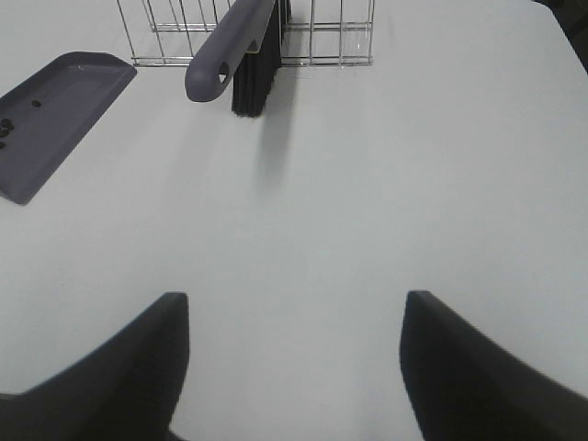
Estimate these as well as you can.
- How far back from the lens is pixel column 227, row 288?
- approx. 0.384 m
- What depth would a depth sensor at the camera report for pixel column 282, row 14?
- approx. 0.580 m
- Which one is less deep in the scene, pixel column 459, row 422 or pixel column 227, row 254?
- pixel column 459, row 422
- Please tell me whether pixel column 158, row 271 or pixel column 547, row 61 is farther from the camera.
- pixel column 547, row 61
